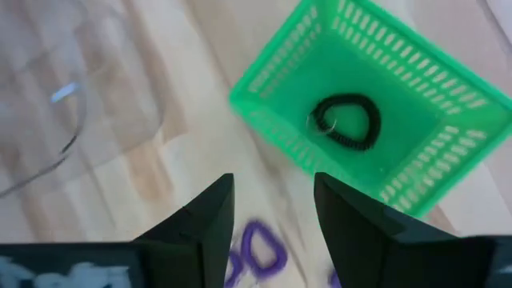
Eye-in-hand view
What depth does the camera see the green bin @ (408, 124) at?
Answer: about 0.213 metres
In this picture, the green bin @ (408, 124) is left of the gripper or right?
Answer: right
